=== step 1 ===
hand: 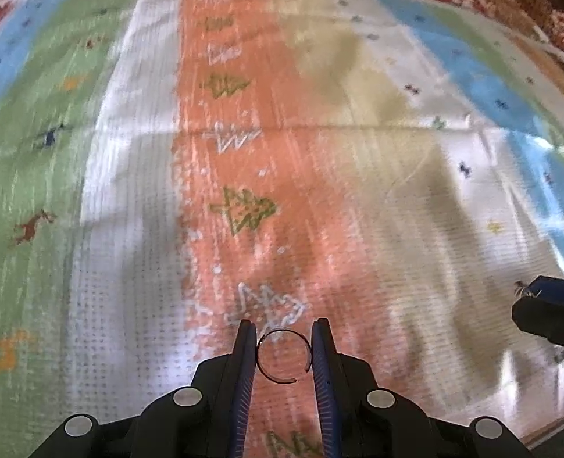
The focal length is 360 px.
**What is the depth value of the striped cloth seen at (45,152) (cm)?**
22.2

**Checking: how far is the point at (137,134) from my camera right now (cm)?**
24.7

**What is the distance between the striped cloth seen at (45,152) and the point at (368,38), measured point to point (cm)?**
37.8

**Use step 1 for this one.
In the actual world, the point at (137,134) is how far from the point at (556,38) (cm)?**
114.8

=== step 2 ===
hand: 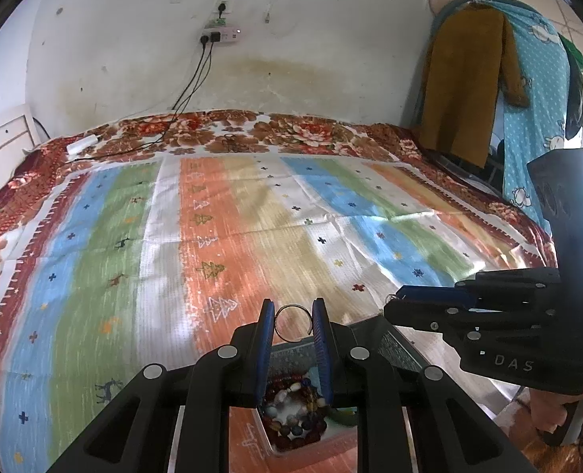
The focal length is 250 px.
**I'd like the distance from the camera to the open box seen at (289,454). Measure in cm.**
10.2

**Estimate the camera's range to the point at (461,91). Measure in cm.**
83.7

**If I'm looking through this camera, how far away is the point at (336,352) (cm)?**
7.8

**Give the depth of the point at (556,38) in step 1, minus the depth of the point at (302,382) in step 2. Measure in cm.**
51.4

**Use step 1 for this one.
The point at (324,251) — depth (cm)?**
21.6

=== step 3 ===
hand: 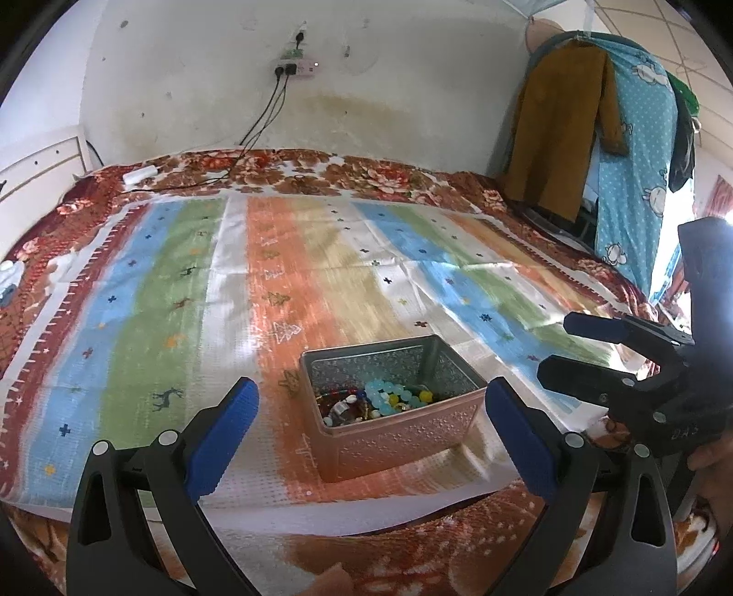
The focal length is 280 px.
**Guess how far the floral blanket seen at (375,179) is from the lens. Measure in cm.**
104.8

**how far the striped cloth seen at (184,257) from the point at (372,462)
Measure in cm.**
45.5

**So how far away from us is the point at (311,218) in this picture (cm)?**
66.8

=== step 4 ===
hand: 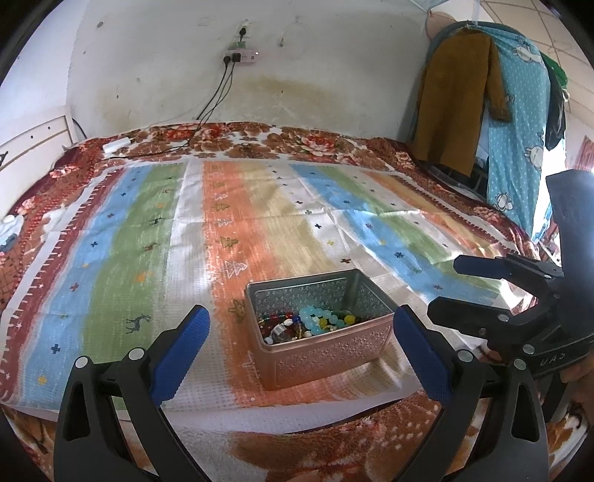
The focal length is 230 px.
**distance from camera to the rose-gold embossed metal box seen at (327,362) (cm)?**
19.2

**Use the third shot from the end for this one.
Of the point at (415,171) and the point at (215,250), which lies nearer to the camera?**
point at (215,250)

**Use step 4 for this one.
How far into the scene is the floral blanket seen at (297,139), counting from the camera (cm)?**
105.2

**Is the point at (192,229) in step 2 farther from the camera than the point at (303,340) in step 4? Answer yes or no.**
Yes

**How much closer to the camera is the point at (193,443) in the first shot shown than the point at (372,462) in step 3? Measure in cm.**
13.0

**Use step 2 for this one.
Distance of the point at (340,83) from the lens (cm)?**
105.7

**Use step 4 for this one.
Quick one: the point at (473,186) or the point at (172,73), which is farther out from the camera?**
point at (473,186)

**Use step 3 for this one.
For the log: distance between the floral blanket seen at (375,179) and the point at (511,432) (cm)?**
110.7

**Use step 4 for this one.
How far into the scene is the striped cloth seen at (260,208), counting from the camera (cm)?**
51.2

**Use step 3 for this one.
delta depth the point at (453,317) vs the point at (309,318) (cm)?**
7.2

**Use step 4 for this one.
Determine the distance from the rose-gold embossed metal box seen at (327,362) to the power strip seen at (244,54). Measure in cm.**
120.5

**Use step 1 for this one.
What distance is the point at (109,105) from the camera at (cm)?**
26.0

